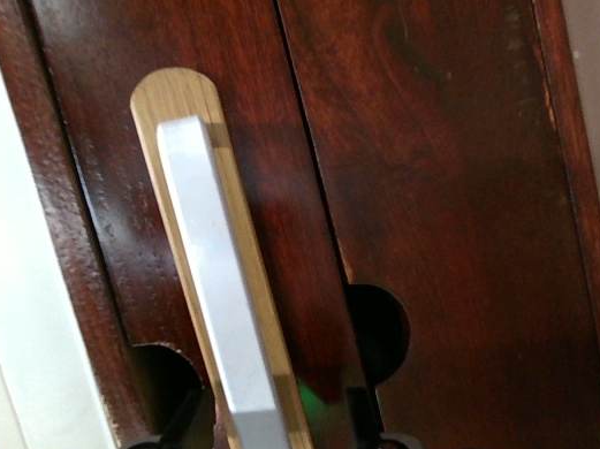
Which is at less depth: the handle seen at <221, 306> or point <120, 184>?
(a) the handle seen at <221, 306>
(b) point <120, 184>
(a)
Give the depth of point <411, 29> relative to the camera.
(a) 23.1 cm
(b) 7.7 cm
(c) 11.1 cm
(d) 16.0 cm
(d)
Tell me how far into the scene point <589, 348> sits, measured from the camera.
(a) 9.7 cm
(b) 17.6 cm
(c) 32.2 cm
(b)
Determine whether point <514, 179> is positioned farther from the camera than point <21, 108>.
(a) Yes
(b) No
(a)
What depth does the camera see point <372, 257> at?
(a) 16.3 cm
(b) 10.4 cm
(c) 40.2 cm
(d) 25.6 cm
(a)
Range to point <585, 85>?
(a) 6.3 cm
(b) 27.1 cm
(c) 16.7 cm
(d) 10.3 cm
(c)
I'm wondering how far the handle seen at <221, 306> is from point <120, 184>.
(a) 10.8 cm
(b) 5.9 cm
(b)
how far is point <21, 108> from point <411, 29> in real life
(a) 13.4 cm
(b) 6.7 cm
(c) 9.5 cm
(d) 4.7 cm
(a)
